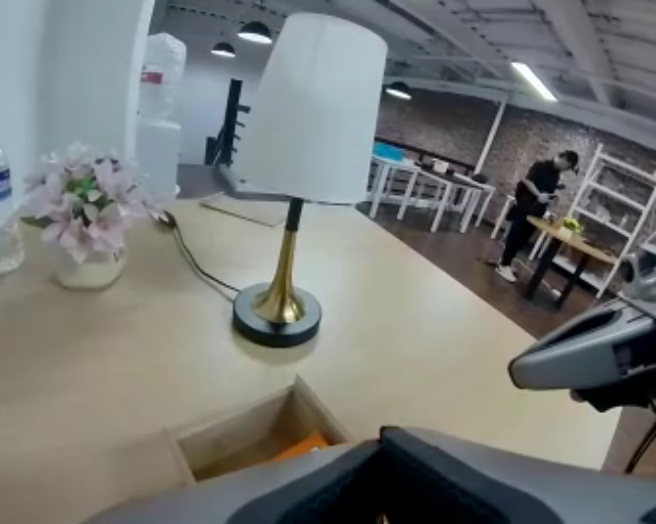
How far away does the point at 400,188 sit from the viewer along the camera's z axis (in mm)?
4401

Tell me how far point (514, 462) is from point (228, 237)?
649mm

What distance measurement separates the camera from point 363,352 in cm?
40.6

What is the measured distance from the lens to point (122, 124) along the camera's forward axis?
34.46 inches

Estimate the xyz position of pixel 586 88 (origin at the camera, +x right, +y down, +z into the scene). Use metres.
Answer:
(3.848, -2.849, 3.215)

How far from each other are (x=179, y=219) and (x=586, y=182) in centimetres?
511.5

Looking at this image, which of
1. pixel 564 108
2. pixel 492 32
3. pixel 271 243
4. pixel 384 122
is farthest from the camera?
pixel 384 122

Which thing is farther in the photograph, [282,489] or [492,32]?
[492,32]

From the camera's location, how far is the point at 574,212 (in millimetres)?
3573

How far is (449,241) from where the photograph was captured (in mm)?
3665

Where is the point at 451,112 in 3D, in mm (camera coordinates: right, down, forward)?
(2353, -3049, 5266)

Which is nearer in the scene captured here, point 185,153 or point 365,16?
point 365,16

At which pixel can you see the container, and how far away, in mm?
(239,433), 224 mm

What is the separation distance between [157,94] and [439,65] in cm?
541.1

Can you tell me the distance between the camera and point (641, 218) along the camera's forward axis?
2.79 metres

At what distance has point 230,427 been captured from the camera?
215 mm

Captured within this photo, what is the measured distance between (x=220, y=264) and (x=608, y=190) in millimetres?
5135

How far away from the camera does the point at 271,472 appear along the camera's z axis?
75 mm
